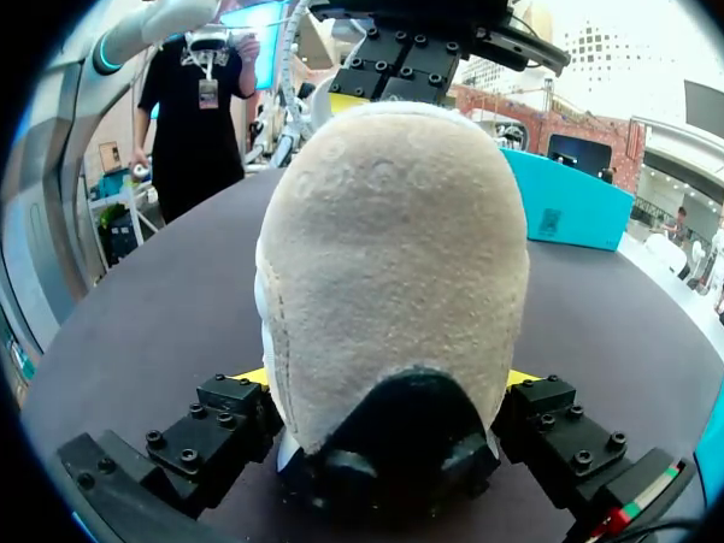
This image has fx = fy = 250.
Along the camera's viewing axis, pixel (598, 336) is 15.9 cm out.
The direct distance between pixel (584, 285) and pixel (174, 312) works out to 46.4 cm.
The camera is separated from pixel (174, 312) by 18.3 cm.
